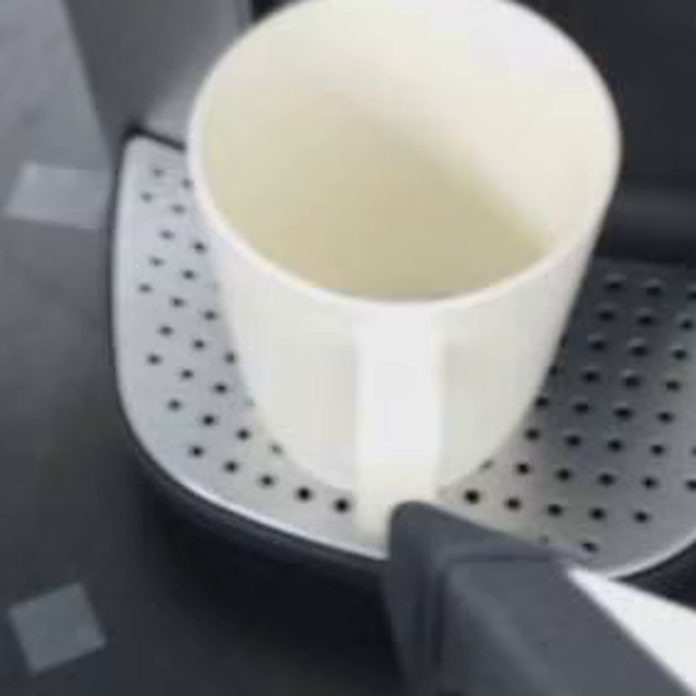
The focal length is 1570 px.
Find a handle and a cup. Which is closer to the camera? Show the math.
Handle: pixel (397, 350), depth ≈ 28.2 cm
Cup: pixel (404, 143), depth ≈ 33.9 cm
Comparison: 28.2 < 33.9
Answer: handle
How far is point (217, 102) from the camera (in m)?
0.30
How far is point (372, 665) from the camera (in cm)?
36.9
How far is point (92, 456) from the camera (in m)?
0.40
